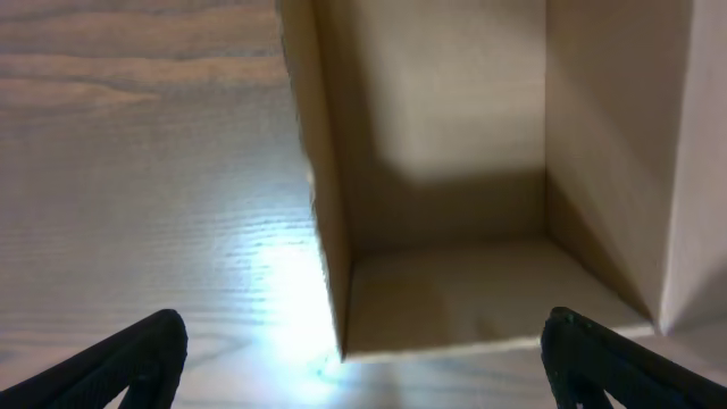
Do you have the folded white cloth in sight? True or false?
false
Tell me which of the spot at <342, 299> and the spot at <419, 199> sits nearer to the lens.
the spot at <342, 299>
What distance separates the spot at <277, 49> from the camera in cm?
about 21.7 cm
Locate the container with one point.
<442, 92>
